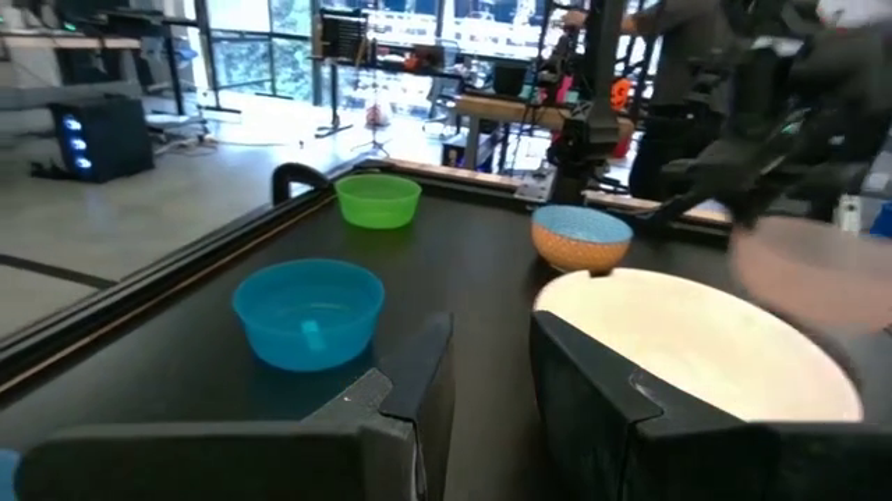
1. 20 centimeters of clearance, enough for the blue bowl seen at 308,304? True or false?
True
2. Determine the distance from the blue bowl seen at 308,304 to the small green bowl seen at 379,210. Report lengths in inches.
Around 8.2 inches
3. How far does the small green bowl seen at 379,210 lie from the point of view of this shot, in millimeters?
Around 593 millimeters
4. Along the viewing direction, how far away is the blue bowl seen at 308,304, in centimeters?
Around 41.8 centimeters
